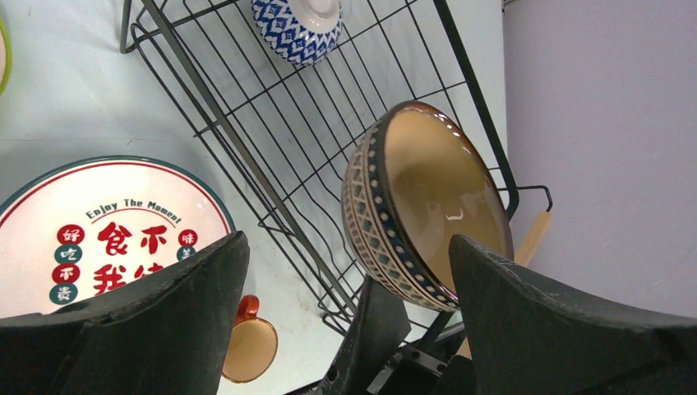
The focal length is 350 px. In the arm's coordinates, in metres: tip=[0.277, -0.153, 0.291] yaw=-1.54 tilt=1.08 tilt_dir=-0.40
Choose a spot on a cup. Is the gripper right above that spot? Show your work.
Cup: at (252, 346)
Where the gripper would land: (185, 224)
Gap right in the image ≈ 0.061 m
Gap up in the image ≈ -0.126 m
Image right, in the arm's axes = (cos(yaw), sin(yaw)) = (cos(-1.54), sin(-1.54)) = (0.031, -1.000)
Image up, in the arm's axes = (-sin(yaw), cos(yaw)) = (1.000, 0.031)
Move = gap right * image right + gap up * image up = 0.061 * (0.031, -1.000) + (-0.126) * (1.000, 0.031) = (-0.124, -0.065) m
Target = tip + move = (0.277, -0.153) + (-0.124, -0.065) = (0.153, -0.218) m
Distance to move = sqrt((-0.124)^2 + (-0.065)^2) = 0.140 m
Lined up (within 0.02 m)? 0.140 >= 0.02, so no
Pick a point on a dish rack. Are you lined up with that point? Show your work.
Dish rack: at (279, 117)
Where the gripper would land: (185, 224)
Gap right in the image ≈ 0.106 m
Gap up in the image ≈ 0.129 m
Image right, in the arm's axes = (cos(yaw), sin(yaw)) = (cos(-1.54), sin(-1.54)) = (0.031, -1.000)
Image up, in the arm's axes = (-sin(yaw), cos(yaw)) = (1.000, 0.031)
Move = gap right * image right + gap up * image up = 0.106 * (0.031, -1.000) + 0.129 * (1.000, 0.031) = (0.132, -0.102) m
Target = tip + move = (0.277, -0.153) + (0.132, -0.102) = (0.409, -0.255) m
Distance to move = sqrt(0.132^2 + (-0.102)^2) = 0.167 m
Lined up (within 0.02 m)? 0.167 >= 0.02, so no
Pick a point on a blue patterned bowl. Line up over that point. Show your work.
Blue patterned bowl: at (298, 24)
Where the gripper would land: (185, 224)
Gap right in the image ≈ 0.099 m
Gap up in the image ≈ 0.220 m
Image right, in the arm's axes = (cos(yaw), sin(yaw)) = (cos(-1.54), sin(-1.54)) = (0.031, -1.000)
Image up, in the arm's axes = (-sin(yaw), cos(yaw)) = (1.000, 0.031)
Move = gap right * image right + gap up * image up = 0.099 * (0.031, -1.000) + 0.220 * (1.000, 0.031) = (0.223, -0.092) m
Target = tip + move = (0.277, -0.153) + (0.223, -0.092) = (0.500, -0.245) m
Distance to move = sqrt(0.223^2 + (-0.092)^2) = 0.241 m
Lined up before moving (within 0.02 m)? 0.241 >= 0.02, so no
